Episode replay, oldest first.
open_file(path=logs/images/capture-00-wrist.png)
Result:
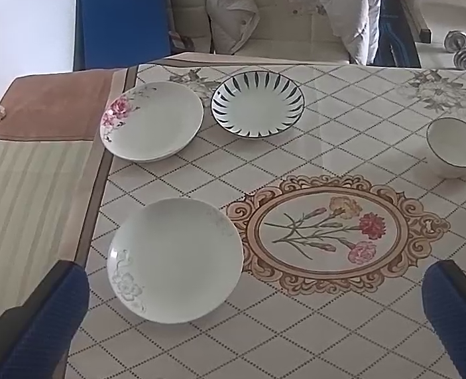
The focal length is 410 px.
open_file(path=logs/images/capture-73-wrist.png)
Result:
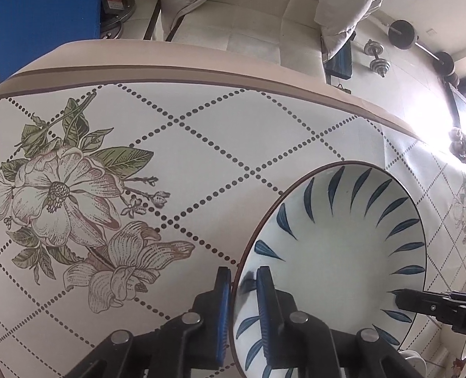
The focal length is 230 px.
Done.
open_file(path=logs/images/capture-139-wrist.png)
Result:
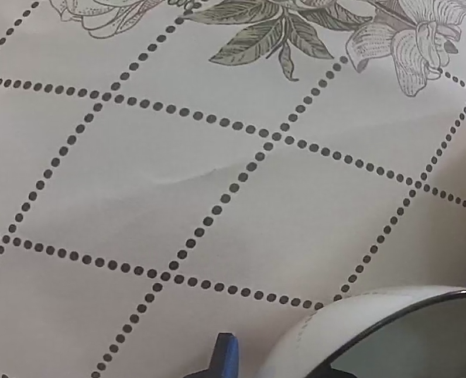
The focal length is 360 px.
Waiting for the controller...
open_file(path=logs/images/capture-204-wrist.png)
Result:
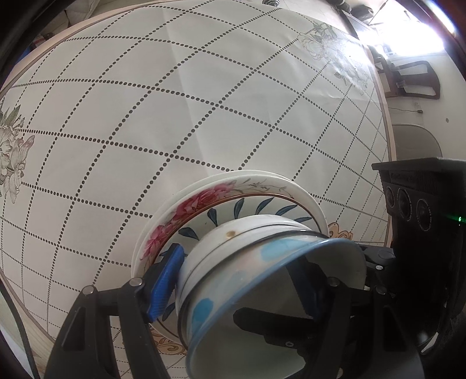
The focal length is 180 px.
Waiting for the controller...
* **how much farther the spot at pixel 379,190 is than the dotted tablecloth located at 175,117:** 14.7 centimetres.
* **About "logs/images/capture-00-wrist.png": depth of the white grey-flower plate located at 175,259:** 62.2 centimetres.
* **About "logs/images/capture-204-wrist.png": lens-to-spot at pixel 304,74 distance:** 17.6 centimetres.
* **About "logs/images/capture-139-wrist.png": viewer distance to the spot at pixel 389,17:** 13.8 centimetres.
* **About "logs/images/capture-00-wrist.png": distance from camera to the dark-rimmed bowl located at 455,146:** 66.6 centimetres.
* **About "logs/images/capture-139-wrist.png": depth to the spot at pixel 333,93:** 13.3 centimetres.
